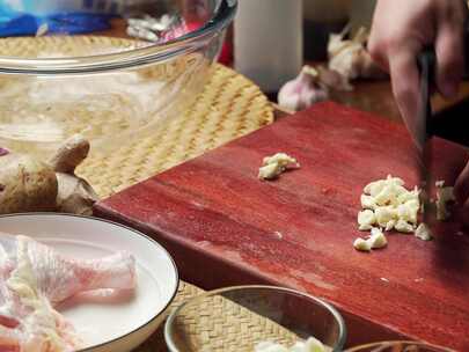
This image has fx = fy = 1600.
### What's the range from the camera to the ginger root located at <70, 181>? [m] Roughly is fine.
The ginger root located at <70, 181> lies at roughly 1.6 meters from the camera.

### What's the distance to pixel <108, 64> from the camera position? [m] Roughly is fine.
The camera is separated from pixel <108, 64> by 1.6 meters.

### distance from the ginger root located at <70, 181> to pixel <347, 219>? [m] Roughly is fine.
The distance of the ginger root located at <70, 181> from pixel <347, 219> is about 0.3 meters.

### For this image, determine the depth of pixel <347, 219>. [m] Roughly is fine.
In this image, the depth of pixel <347, 219> is roughly 1.6 meters.

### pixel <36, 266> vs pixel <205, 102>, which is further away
Of pixel <36, 266> and pixel <205, 102>, the one sitting further away is pixel <205, 102>.

